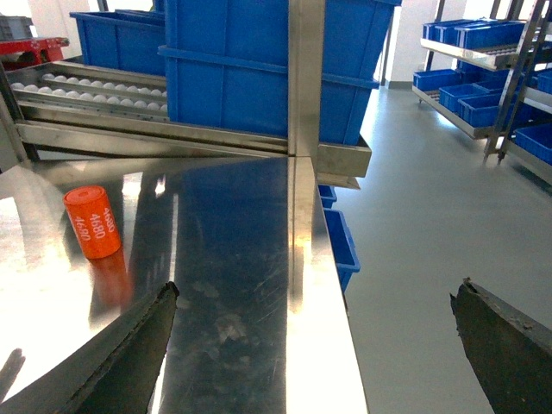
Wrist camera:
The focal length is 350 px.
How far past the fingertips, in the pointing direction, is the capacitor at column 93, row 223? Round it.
28 cm
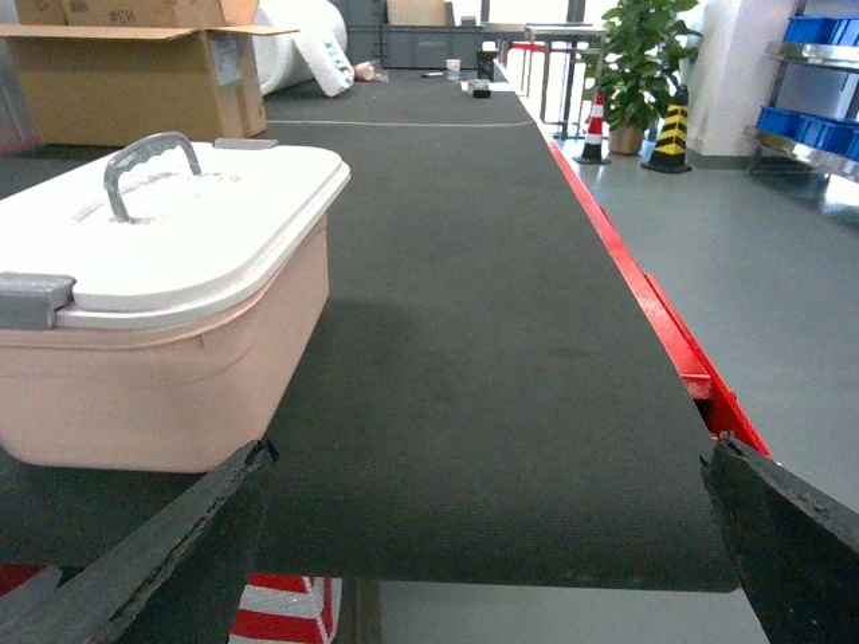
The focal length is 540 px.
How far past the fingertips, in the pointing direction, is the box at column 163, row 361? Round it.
18 cm
